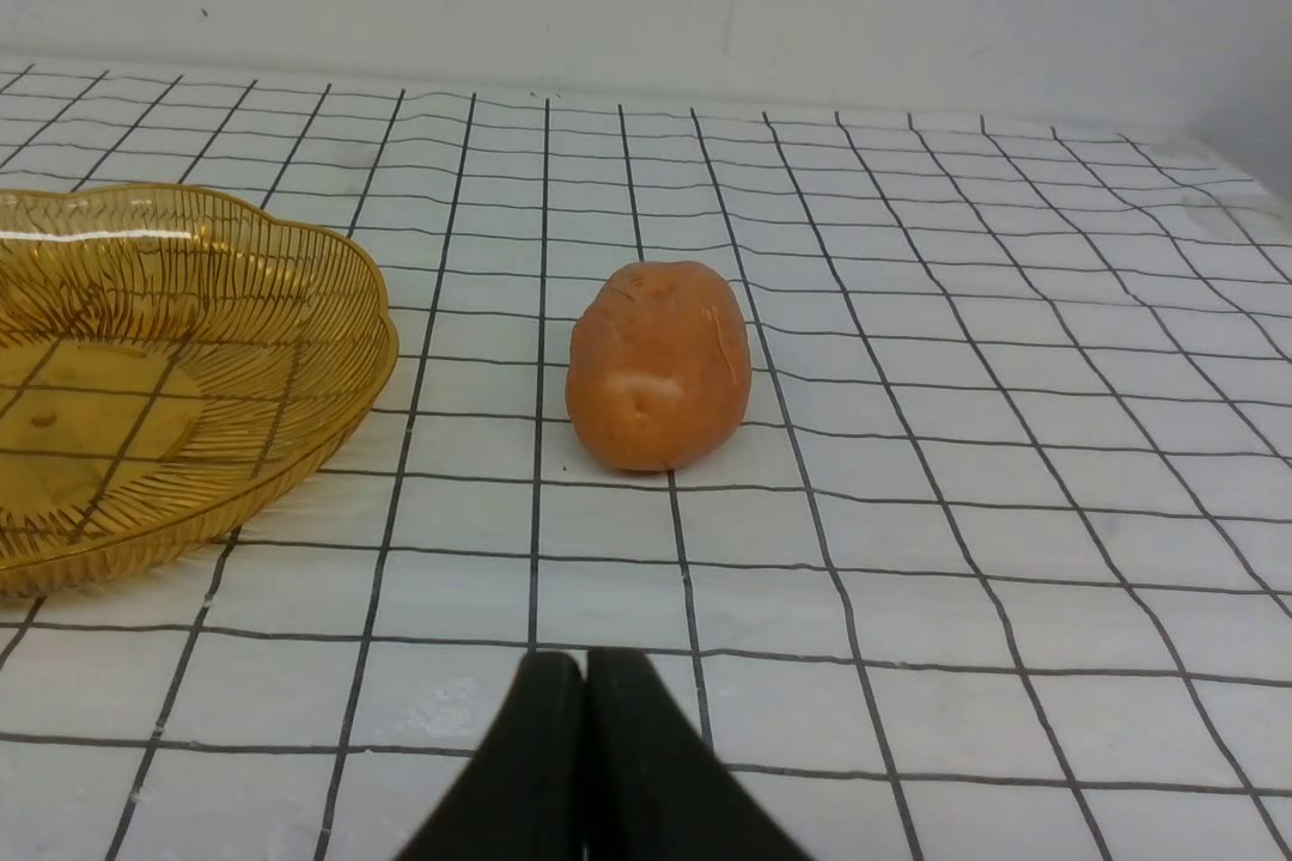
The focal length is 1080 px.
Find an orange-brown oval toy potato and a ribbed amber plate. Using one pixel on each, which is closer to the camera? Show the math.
Orange-brown oval toy potato: at (657, 364), depth: about 35.2 cm
Ribbed amber plate: at (35, 383), depth: about 40.6 cm
Compare the depths: 35.2 < 40.6
Closer to the camera: orange-brown oval toy potato
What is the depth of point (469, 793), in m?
0.085
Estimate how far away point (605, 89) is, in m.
0.741
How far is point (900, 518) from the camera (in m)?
0.371
